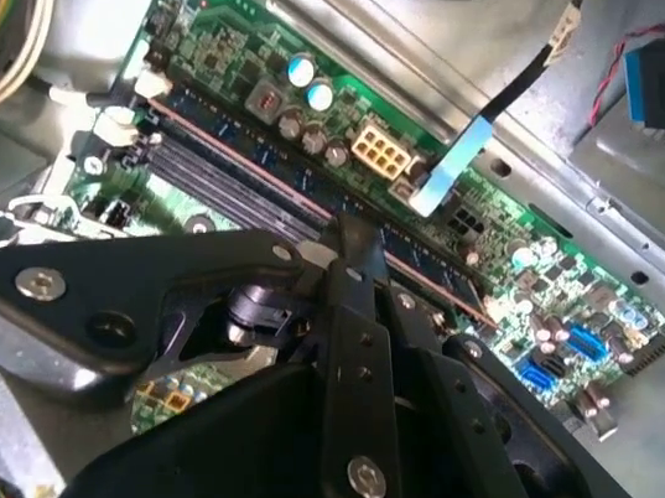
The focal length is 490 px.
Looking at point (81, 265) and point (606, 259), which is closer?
point (81, 265)

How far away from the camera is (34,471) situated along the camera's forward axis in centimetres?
6.1

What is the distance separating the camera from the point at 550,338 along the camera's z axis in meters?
0.21

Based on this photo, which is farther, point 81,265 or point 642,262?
point 642,262

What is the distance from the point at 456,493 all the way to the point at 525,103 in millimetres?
153

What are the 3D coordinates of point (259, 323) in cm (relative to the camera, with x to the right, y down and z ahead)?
(-1.6, 1.7, 10.8)

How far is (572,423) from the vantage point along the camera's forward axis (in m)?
0.23

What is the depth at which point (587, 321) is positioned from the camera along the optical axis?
208 millimetres

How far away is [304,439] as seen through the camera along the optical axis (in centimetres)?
7.2

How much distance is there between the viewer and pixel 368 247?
14.6 cm

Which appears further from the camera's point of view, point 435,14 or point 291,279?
point 435,14

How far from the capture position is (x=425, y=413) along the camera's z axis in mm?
86

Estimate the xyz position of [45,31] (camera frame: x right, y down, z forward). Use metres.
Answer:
(-0.093, -0.071, 0.159)

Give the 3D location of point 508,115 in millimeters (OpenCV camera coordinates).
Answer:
(66, -50, 184)

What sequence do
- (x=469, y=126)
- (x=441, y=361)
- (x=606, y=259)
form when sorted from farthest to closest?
(x=606, y=259) > (x=469, y=126) > (x=441, y=361)

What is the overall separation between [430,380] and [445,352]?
0.091 feet

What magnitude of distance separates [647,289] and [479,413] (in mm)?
169

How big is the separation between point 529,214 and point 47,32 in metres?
0.18

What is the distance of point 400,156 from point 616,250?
0.354ft

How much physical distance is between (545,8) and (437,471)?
156mm

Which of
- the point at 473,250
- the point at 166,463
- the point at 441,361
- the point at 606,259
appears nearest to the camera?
the point at 166,463

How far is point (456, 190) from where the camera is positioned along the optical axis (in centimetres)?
18.1

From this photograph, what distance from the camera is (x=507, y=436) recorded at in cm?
10.1
